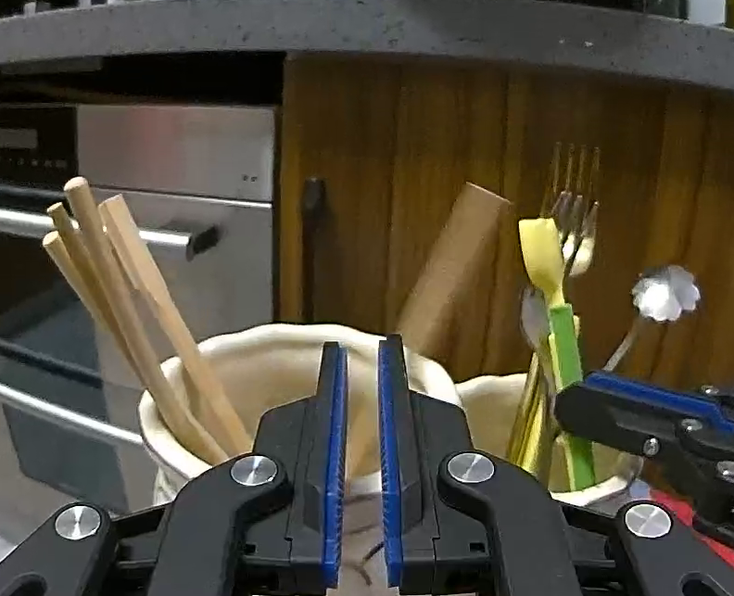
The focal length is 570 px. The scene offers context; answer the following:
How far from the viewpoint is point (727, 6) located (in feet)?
1.174

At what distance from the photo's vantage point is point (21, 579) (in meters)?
0.059

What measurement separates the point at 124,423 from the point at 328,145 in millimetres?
379

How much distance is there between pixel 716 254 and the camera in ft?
1.251

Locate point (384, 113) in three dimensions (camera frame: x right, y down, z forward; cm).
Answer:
(1.3, -13.4, 40.1)

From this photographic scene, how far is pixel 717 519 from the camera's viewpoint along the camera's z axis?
0.114 m

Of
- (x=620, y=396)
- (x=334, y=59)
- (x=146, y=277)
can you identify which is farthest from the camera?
(x=334, y=59)

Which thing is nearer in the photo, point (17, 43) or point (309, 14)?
point (309, 14)

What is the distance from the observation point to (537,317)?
213 millimetres

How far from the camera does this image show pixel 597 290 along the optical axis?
0.414 m

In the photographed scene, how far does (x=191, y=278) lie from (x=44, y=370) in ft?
0.852

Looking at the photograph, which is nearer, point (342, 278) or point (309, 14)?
point (309, 14)

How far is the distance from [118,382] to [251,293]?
0.204 meters

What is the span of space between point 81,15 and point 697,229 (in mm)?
525

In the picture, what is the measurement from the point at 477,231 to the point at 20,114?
20.37 inches

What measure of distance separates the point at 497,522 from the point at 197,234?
403 mm

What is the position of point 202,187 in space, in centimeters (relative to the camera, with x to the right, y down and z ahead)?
(-13.6, -8.9, 45.2)

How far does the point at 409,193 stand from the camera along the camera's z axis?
41.9 cm

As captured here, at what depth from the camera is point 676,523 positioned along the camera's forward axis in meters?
0.068

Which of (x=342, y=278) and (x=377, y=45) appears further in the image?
(x=342, y=278)

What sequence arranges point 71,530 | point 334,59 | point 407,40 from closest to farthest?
point 71,530 < point 407,40 < point 334,59

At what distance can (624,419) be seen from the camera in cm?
16.5

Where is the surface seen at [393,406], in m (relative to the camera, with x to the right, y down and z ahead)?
(0.005, 0.019, 0.099)
